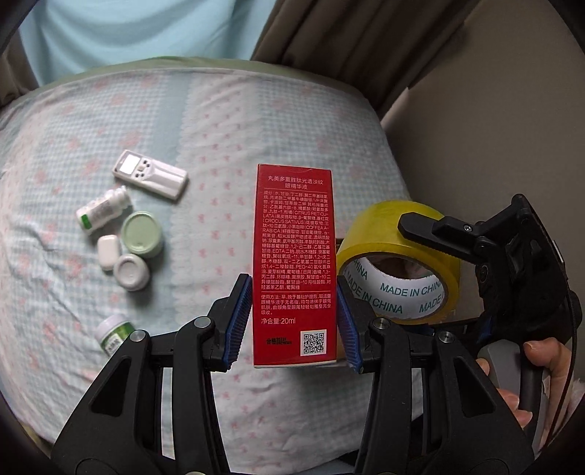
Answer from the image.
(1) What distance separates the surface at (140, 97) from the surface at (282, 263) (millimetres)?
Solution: 574 millimetres
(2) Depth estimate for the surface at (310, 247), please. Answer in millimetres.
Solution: 112 millimetres
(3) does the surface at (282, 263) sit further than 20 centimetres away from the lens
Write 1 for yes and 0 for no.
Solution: 0
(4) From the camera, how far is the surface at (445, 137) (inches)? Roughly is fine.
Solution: 23 inches
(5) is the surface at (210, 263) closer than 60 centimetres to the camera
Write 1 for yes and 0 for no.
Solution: 1
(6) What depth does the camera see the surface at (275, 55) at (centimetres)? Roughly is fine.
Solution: 61 centimetres
